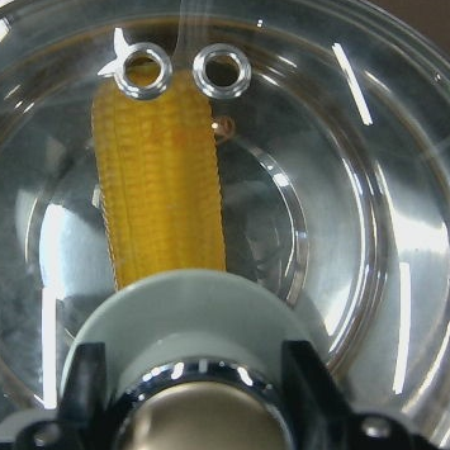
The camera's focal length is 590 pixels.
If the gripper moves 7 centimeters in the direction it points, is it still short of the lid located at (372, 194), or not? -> yes
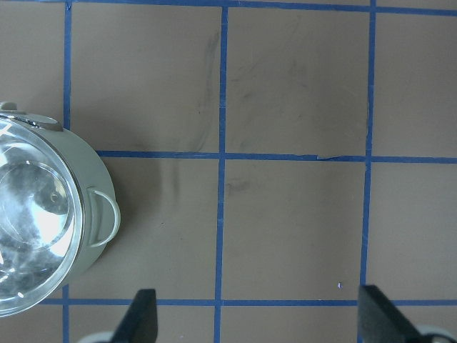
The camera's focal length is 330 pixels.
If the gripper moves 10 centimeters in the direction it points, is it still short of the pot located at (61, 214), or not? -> yes
